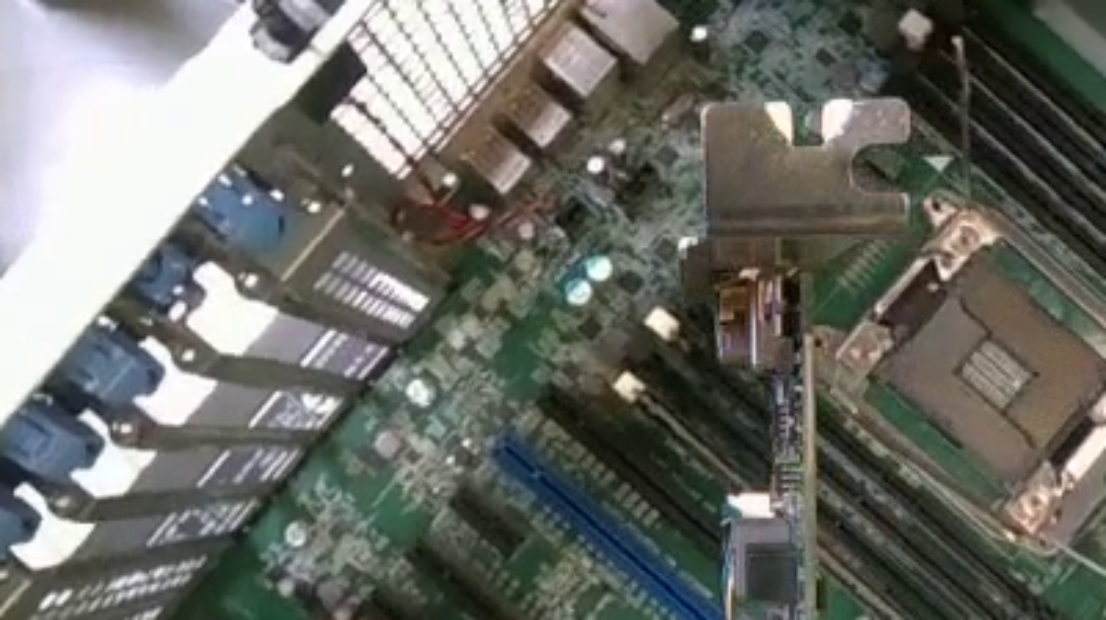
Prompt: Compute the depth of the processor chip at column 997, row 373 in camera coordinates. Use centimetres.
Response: Roughly 33.1 centimetres from the viewpoint.

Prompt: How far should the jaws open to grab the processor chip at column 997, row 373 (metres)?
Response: Somewhere near 0.055 metres.

